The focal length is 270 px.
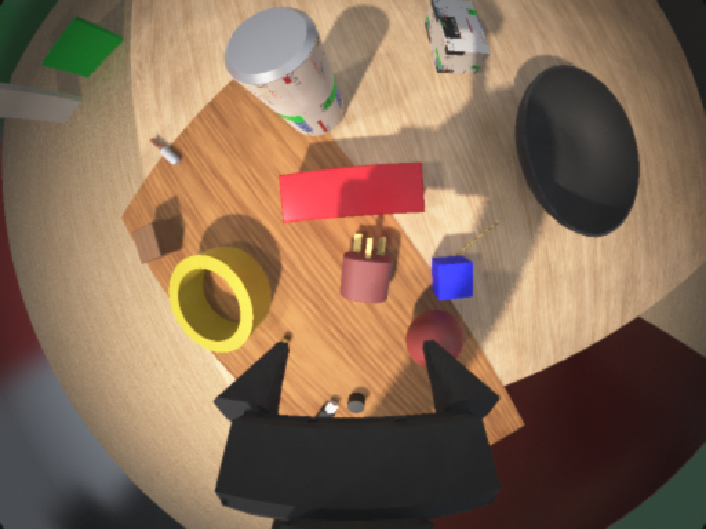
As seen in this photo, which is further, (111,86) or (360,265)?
(111,86)

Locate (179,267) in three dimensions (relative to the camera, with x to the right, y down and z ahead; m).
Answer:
(-0.168, 0.003, 0.228)

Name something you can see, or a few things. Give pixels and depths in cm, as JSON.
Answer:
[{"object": "block", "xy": [352, 192], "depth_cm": 20.0}, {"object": "ball", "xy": [435, 329], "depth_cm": 22.0}, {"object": "can", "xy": [287, 68], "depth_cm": 10.6}, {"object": "plug", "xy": [366, 273], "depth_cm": 22.5}, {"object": "cap", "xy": [356, 402], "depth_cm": 28.3}]

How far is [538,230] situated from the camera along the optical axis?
239 mm

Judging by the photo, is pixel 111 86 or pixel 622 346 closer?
pixel 622 346

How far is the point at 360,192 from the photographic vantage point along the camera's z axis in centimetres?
19.9

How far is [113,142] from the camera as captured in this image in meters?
1.10

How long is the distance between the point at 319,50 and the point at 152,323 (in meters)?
1.79

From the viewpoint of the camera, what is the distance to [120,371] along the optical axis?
1.51 meters

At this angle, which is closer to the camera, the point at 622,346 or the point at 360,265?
the point at 360,265

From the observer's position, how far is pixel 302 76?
0.12 metres

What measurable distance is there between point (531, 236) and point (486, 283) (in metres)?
0.07

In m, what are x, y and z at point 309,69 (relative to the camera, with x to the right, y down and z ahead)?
(-0.023, -0.103, 0.117)

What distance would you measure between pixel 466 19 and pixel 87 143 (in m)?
2.25

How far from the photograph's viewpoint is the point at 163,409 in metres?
1.54

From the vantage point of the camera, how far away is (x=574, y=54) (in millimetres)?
180

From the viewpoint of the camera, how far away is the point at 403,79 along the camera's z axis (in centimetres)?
21.7

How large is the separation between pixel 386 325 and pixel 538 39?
1.251ft
